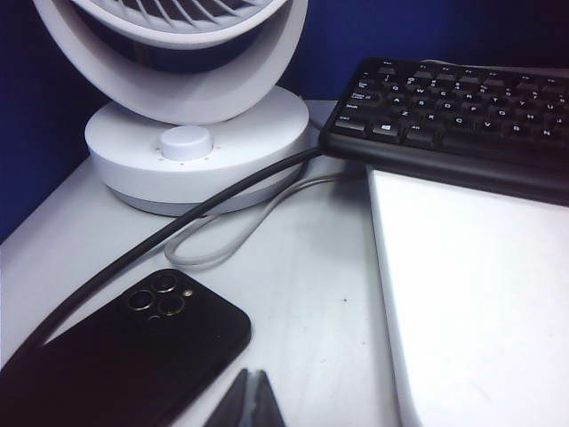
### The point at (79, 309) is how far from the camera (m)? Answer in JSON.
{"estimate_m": 0.259}

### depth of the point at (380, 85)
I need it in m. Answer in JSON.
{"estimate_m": 0.332}

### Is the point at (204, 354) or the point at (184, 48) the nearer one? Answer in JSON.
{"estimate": "point at (204, 354)"}

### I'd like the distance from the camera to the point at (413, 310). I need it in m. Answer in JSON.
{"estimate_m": 0.189}

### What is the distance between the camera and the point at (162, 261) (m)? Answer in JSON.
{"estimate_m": 0.291}

